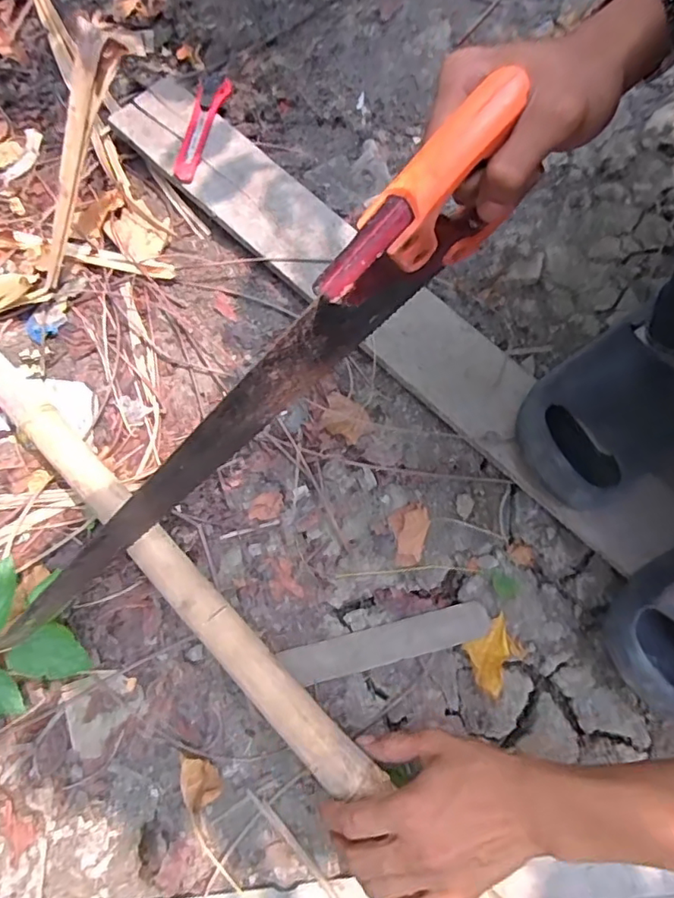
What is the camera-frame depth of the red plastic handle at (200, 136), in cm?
62.8
